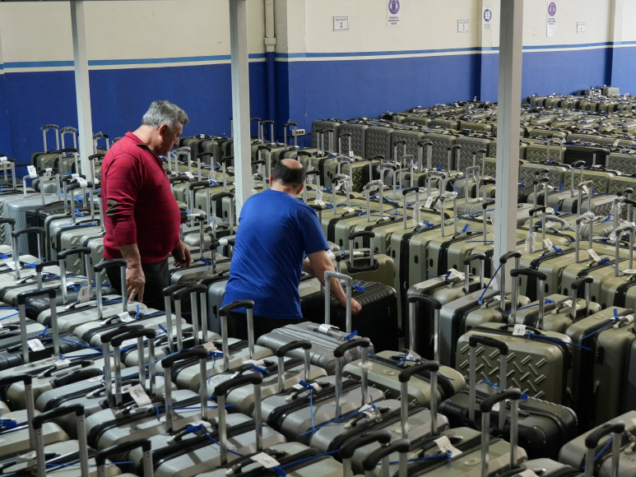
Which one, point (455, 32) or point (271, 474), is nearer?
point (271, 474)

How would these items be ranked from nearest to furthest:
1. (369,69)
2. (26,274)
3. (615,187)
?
(26,274) < (615,187) < (369,69)

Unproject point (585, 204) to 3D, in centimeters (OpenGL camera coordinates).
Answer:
(213, 27, -655)

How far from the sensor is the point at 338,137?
39.0 ft

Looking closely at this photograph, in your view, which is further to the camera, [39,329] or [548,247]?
[548,247]

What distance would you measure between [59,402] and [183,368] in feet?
1.73

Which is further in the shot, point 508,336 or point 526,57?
point 526,57

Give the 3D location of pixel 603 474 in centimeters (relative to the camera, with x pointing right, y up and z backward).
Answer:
(102, -84, -294)

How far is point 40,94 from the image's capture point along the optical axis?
35.2 ft

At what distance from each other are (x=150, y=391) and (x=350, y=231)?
2.90 metres

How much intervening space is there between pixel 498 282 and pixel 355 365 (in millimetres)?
1435

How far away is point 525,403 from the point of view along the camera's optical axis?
140 inches

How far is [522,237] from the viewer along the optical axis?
584 centimetres

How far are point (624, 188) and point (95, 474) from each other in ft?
19.7

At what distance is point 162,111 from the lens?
16.4 feet

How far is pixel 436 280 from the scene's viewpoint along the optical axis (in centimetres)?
502

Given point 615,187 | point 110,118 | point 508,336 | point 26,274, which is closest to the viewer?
point 508,336

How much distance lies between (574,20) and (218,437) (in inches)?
651

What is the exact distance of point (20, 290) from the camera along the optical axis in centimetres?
476

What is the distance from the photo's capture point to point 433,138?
34.1 feet

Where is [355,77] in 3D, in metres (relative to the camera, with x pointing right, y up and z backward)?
(0.63, 2.67, -13.89)

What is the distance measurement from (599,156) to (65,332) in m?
6.84

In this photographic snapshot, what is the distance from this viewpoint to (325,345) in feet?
12.8
